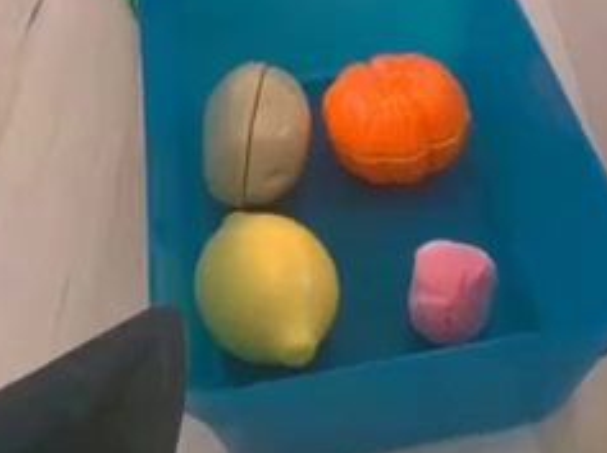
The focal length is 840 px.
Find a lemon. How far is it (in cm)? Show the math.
Pixel: (265, 270)
Endpoints: (266, 213), (266, 362)
Size in pixels = 362 - 213 = 149 px
Physical size ≈ 4.5 cm
Depth = focal length × physical size / size in pixels = 840 × 4.5 / 149 = 25.4 cm
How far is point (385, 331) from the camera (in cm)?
27.6
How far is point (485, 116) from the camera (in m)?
0.325
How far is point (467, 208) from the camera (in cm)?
30.9
